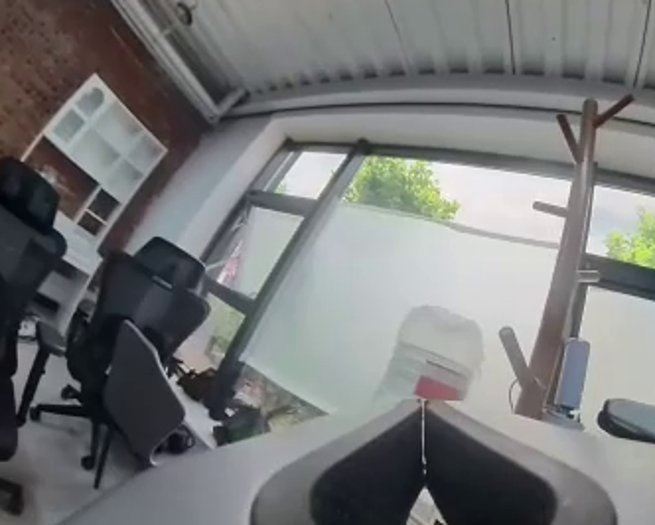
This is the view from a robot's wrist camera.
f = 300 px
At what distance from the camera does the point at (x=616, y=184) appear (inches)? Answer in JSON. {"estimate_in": 45.9}
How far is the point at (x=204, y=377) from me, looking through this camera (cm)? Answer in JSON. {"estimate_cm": 190.6}
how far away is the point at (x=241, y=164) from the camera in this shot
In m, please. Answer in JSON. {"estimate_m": 2.764}
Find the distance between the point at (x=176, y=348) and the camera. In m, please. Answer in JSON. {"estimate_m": 1.558}
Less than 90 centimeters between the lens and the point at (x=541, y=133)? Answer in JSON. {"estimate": false}
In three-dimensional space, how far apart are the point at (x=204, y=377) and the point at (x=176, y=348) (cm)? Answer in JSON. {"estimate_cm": 45.2}
